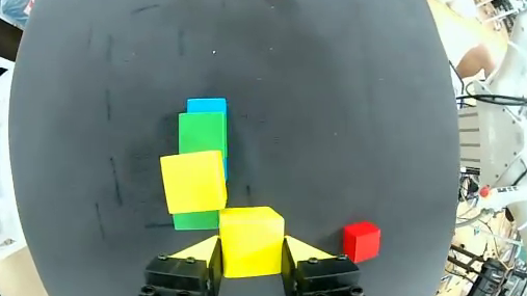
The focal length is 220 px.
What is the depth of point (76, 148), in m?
0.182
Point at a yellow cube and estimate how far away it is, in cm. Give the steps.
Pixel: (252, 240)
Opposite edges: (221, 242), (283, 242)
Apparent size = 283 - 221 = 62 px
Physical size ≈ 3.1 cm
Distance = focal length × physical size / apparent size = 220 × 3.1 / 62 = 11.0 cm
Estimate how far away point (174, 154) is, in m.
0.192
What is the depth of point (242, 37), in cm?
19.2
